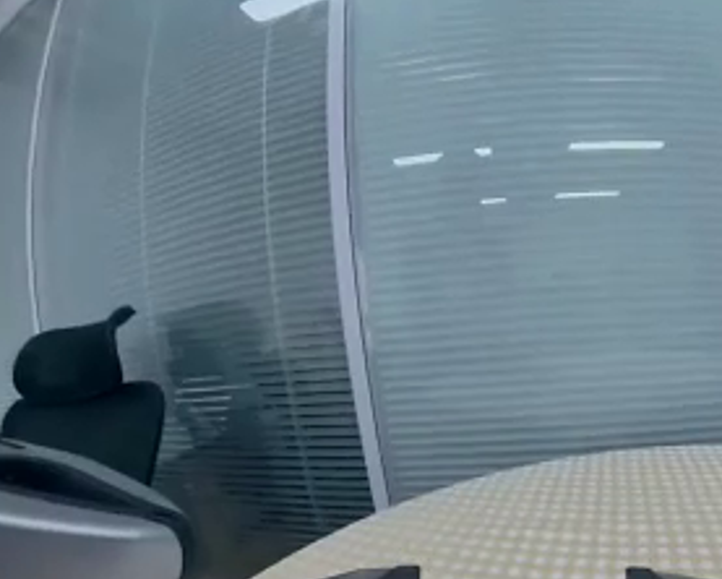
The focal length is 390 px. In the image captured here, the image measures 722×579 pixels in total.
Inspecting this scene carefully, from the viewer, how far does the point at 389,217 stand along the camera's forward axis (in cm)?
71.1

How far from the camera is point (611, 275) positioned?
552 mm

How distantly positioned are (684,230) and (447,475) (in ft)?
2.009

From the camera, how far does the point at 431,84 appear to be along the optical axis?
68.4cm

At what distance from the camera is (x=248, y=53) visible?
0.853 meters

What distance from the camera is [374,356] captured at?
0.724 meters

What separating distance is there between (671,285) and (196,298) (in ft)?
3.062

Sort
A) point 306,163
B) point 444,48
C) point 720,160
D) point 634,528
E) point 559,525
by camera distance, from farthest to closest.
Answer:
point 306,163 > point 444,48 > point 720,160 > point 559,525 > point 634,528

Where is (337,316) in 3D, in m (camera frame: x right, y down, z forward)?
(-0.044, 0.049, 0.757)

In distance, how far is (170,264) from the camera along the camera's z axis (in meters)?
0.935

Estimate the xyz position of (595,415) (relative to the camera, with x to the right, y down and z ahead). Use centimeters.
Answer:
(38.6, 20.8, 55.6)

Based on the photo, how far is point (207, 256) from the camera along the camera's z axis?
887 mm

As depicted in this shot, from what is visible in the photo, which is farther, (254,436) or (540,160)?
(254,436)

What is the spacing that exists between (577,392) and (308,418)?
20.52 inches

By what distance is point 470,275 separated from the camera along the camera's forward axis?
651mm

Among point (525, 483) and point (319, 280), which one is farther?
point (319, 280)

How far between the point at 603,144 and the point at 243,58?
74.4cm

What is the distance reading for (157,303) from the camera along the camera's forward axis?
95.6 centimetres

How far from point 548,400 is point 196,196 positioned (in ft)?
2.712

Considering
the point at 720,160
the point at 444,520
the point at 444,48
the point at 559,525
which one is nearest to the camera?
the point at 559,525

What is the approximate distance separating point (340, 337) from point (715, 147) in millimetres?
748

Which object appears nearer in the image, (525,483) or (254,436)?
(525,483)

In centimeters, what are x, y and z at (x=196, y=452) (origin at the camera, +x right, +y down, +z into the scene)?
(-40.9, 36.2, 92.5)
